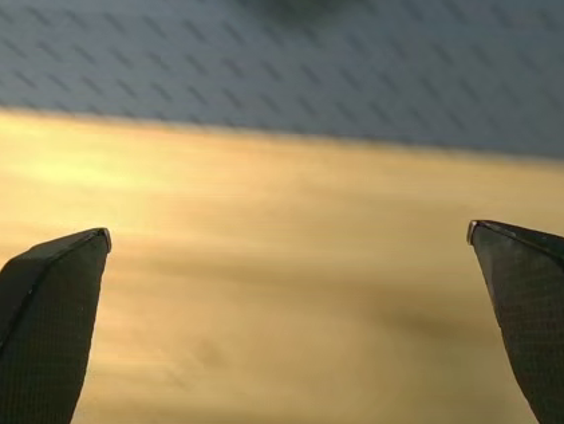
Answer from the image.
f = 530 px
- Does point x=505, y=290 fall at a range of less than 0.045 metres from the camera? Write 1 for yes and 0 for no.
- 0
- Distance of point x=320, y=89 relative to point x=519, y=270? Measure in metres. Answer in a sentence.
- The estimated distance from point x=320, y=89 to point x=519, y=270 is 0.246 metres.
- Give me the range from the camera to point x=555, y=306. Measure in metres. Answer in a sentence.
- In camera coordinates, point x=555, y=306 has a depth of 0.081 metres.
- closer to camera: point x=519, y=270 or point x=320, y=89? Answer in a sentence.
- In this photo, of point x=519, y=270 and point x=320, y=89, the one closer to the camera is point x=519, y=270.
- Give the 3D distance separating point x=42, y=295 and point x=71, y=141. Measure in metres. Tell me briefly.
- Straight-line distance, point x=42, y=295 to point x=71, y=141: 0.279 metres.
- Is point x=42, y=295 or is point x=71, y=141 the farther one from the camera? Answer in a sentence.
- Looking at point x=42, y=295 and point x=71, y=141, the one further back is point x=71, y=141.
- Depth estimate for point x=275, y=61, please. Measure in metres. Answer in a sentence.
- Point x=275, y=61 is at a depth of 0.309 metres.
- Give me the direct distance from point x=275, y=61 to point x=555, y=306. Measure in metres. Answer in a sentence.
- Measured point to point, point x=275, y=61 and point x=555, y=306 are 0.253 metres apart.
